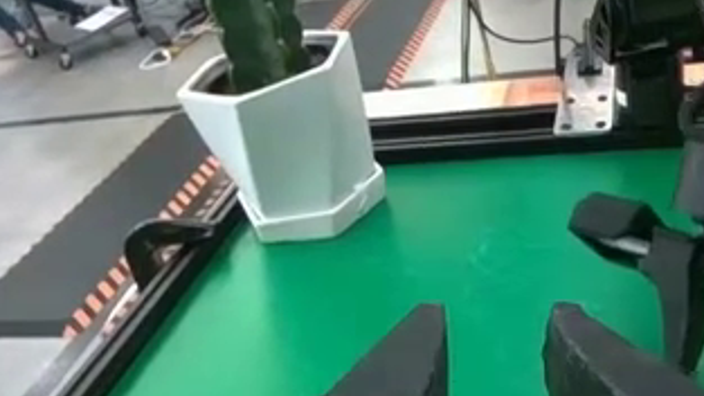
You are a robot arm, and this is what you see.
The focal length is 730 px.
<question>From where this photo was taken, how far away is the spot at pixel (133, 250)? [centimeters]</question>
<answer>Around 66 cm.</answer>
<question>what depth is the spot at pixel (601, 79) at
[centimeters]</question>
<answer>74 cm or so.</answer>
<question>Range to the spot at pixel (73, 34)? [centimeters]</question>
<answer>It's roughly 553 cm from the lens.</answer>
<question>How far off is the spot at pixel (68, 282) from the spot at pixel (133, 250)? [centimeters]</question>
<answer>218 cm or so.</answer>
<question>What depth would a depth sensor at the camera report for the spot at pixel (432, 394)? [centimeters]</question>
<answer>Estimated at 8 cm.</answer>
